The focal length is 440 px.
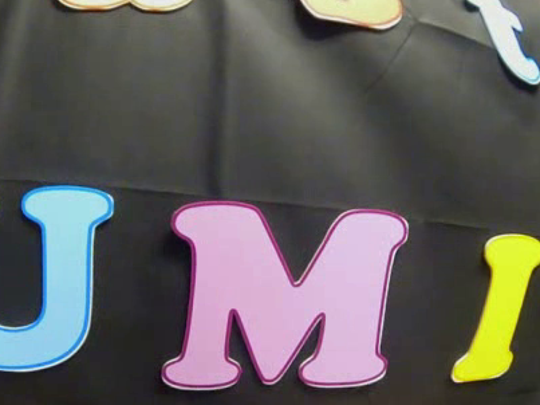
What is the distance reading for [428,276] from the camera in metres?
0.643

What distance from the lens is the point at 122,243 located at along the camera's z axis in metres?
0.562

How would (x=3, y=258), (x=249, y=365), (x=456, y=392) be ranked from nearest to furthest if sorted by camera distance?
(x=3, y=258) → (x=249, y=365) → (x=456, y=392)

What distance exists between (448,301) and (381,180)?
0.246 m

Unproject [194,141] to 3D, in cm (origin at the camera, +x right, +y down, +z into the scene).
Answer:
(-10.4, -9.9, 60.0)

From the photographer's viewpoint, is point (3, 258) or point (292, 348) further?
point (292, 348)

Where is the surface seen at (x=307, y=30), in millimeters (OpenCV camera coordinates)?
(80, -314, 652)

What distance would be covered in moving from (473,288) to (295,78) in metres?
0.476

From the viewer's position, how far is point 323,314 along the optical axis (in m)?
0.606

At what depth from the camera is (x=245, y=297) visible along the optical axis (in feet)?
1.919

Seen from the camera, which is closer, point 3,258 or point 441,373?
point 3,258

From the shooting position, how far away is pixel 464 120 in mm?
676

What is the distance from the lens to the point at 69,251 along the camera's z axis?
0.537 m

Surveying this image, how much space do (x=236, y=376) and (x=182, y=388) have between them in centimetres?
8.1

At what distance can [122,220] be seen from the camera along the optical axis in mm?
565

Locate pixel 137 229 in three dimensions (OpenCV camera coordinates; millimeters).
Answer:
(-182, 42, 568)

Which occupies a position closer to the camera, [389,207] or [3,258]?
[3,258]

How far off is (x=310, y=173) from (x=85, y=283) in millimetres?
366

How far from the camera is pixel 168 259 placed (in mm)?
574

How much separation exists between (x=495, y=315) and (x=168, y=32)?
0.756 m

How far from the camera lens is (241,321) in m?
0.582

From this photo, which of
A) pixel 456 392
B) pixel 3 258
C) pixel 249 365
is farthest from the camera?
pixel 456 392

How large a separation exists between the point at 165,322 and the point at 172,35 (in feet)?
1.617
